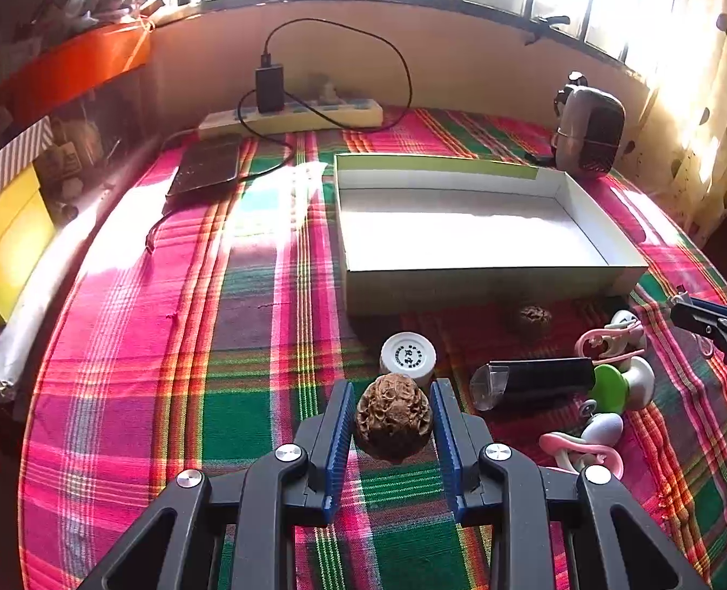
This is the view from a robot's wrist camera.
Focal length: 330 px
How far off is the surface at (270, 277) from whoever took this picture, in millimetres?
Somewhere near 216 mm.
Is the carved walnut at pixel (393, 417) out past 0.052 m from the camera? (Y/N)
Y.
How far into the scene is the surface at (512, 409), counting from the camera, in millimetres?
Looks like 156 mm.
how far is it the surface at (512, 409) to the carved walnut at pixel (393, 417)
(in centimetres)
My estimate is 9.3 cm.
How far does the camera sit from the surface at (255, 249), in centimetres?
It's roughly 23.6 cm from the lens.
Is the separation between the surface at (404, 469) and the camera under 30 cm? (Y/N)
Y.
